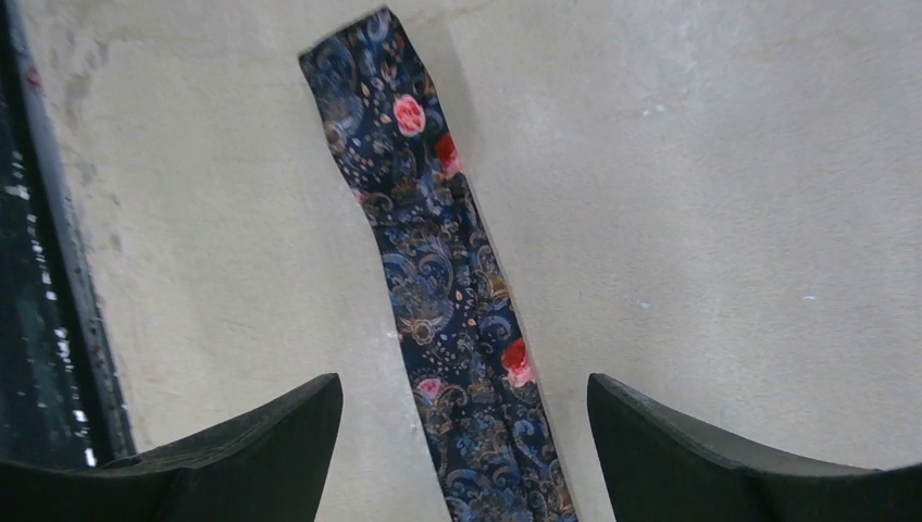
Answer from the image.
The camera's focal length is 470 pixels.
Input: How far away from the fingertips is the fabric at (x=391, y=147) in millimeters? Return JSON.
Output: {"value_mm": 81}
